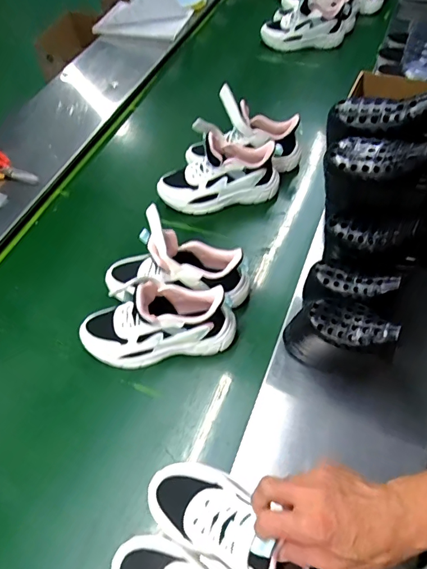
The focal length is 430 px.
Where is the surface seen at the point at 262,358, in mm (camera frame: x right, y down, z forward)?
(79, 121, 698)

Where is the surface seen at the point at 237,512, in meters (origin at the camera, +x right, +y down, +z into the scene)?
(0.026, 0.245, 0.460)

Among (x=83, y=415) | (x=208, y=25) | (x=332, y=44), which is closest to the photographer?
(x=83, y=415)

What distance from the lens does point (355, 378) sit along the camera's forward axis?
0.628 meters

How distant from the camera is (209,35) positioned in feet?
4.425

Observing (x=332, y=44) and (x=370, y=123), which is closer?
(x=370, y=123)

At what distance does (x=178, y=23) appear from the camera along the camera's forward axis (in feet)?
4.153

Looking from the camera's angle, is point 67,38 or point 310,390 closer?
point 310,390

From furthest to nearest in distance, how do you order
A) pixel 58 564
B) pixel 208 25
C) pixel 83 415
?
pixel 208 25 → pixel 83 415 → pixel 58 564

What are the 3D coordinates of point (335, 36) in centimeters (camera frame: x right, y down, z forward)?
(32.5, -66.4, 114.8)

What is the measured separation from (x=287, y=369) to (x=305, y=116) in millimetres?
798

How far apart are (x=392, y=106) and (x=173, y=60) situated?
2.598 ft

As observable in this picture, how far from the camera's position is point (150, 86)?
3.745 feet

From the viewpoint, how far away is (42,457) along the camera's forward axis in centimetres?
58.9

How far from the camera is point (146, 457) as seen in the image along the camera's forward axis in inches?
23.62

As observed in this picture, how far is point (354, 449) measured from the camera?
1.934 ft

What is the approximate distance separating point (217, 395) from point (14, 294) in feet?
1.404

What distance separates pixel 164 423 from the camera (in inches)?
24.98

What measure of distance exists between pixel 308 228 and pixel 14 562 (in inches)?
25.56

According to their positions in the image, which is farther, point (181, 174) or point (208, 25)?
point (208, 25)

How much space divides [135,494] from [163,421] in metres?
0.104

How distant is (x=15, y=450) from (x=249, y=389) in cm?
34.4

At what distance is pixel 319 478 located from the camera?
40.0 cm
